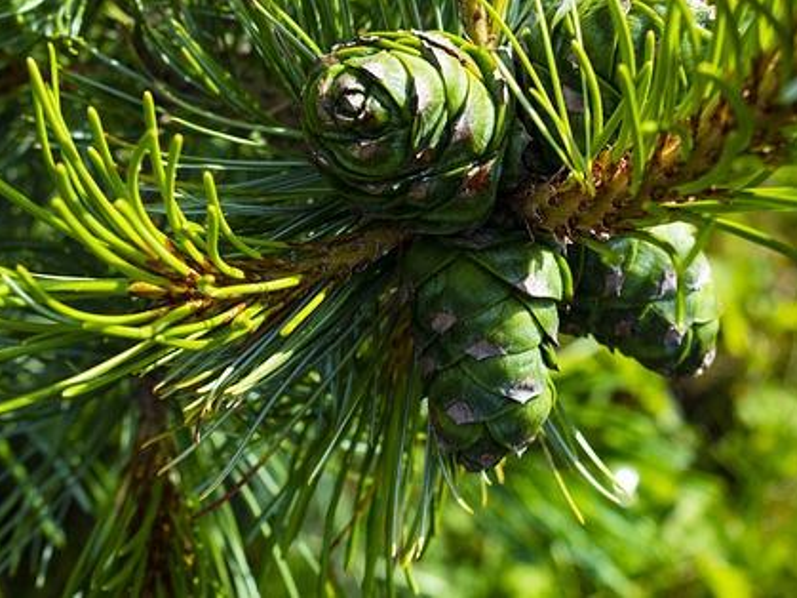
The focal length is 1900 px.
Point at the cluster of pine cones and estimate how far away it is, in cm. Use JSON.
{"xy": [482, 256], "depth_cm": 50.2}
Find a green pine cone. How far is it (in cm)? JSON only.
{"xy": [485, 341], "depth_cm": 49.1}
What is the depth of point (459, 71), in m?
0.48
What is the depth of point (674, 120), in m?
0.46
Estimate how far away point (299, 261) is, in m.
0.51
